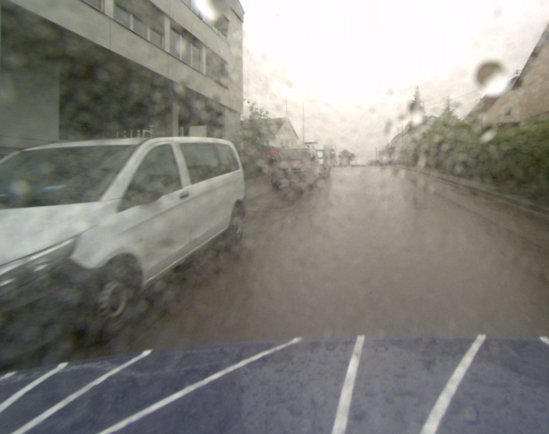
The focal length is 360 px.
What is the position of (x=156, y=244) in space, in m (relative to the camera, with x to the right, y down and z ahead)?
(-1.20, 0.25, 4.41)

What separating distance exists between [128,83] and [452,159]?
67.5 feet

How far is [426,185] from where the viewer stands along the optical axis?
15.7 m

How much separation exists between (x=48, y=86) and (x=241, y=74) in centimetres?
1507

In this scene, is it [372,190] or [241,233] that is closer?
[241,233]

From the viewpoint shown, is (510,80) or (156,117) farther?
(510,80)

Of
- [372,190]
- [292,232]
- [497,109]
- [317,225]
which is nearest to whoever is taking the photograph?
[292,232]

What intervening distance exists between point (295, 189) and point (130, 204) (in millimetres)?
13257

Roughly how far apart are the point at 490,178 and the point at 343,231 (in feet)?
38.0

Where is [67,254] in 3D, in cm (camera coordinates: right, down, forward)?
(-157, 26, 345)

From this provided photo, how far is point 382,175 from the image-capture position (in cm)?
2238

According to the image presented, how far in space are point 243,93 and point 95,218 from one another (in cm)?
2833

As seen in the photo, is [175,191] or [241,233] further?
[241,233]

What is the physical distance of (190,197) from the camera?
205 inches

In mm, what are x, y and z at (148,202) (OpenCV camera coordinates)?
(-1235, -186, 4174)

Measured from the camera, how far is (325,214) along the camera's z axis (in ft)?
32.3

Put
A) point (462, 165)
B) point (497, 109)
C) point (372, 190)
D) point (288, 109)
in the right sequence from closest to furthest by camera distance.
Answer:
point (372, 190) → point (462, 165) → point (497, 109) → point (288, 109)

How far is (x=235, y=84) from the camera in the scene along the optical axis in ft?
93.4

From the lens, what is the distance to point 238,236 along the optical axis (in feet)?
22.8

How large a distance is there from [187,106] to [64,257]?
84.1ft

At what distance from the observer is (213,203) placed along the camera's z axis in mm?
5794

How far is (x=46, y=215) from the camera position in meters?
3.89

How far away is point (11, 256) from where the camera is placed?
10.9ft
